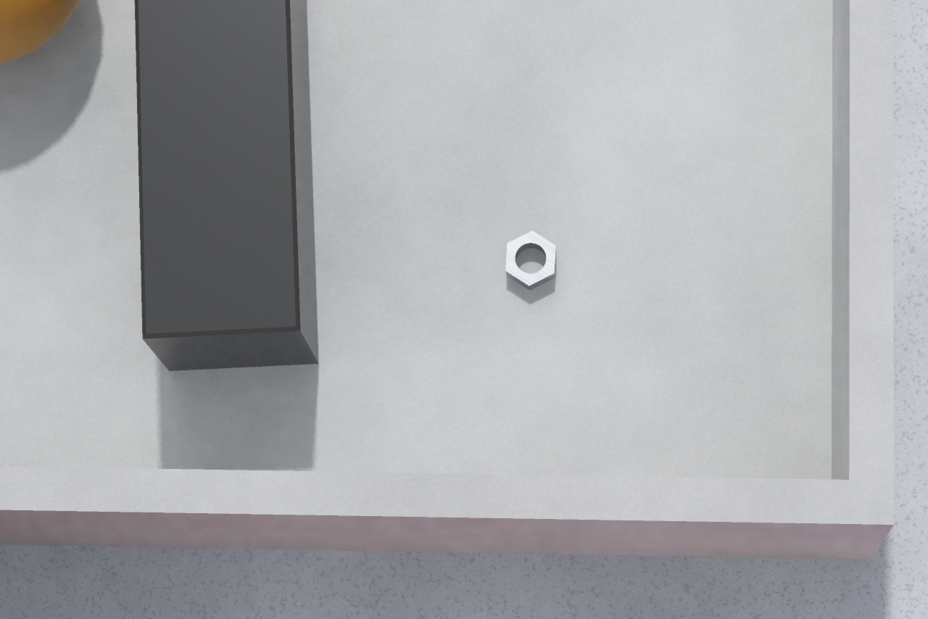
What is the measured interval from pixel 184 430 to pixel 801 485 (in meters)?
0.175

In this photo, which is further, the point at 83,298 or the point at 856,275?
the point at 83,298

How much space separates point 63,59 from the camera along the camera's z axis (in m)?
0.888

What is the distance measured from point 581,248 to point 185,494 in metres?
0.140

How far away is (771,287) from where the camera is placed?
0.867 meters

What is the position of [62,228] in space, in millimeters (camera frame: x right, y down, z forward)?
(-107, -22, 880)

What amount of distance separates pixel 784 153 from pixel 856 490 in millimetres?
124

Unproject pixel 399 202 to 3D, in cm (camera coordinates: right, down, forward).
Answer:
(-1.7, -2.8, 87.6)

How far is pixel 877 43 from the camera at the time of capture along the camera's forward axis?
80.4 centimetres

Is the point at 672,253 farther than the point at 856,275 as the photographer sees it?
Yes

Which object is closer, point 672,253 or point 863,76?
point 863,76

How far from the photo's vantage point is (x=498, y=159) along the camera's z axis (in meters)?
0.877

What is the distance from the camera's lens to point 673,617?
855 millimetres

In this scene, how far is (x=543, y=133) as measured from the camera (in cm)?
87.8

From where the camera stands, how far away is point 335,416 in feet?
2.843

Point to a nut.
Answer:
(527,243)

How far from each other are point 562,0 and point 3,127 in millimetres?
154

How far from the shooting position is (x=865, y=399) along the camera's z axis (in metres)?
0.788
